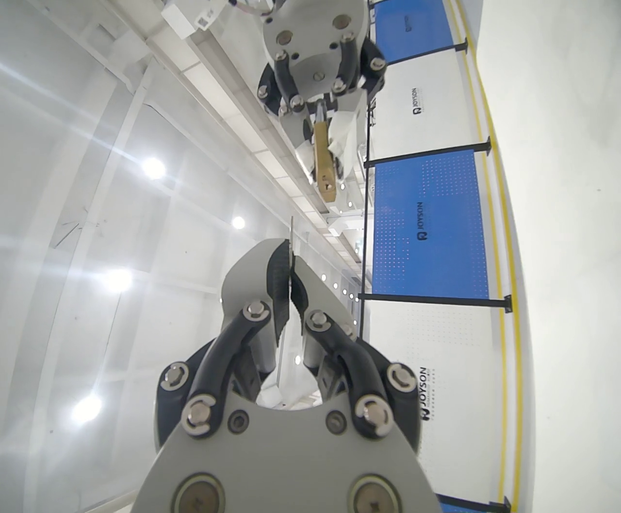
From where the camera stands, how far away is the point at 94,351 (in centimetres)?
372.8

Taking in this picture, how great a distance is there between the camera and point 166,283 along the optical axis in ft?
15.456

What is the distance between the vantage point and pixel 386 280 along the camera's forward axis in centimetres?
211.2

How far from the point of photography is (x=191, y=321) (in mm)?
5192

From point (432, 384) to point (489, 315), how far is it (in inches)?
27.45

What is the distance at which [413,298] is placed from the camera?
6.493 ft

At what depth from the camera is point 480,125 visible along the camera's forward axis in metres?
2.127

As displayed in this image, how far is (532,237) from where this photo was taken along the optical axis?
33.6 centimetres

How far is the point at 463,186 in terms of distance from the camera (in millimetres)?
2048

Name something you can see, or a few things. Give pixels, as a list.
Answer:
- key (291,238)
- lock (324,165)

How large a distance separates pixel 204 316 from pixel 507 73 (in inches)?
233.69

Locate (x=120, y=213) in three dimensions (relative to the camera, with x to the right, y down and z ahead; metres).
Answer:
(-3.086, -0.801, 4.014)

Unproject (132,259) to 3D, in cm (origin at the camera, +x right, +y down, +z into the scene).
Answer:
(-297.8, 1.1, 419.5)

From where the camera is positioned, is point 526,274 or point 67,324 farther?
point 67,324

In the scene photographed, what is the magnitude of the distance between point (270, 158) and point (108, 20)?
4.282 meters

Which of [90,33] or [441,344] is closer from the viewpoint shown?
[441,344]

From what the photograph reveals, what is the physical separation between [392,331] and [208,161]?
5507 mm

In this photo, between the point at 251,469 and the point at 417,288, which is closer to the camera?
the point at 251,469
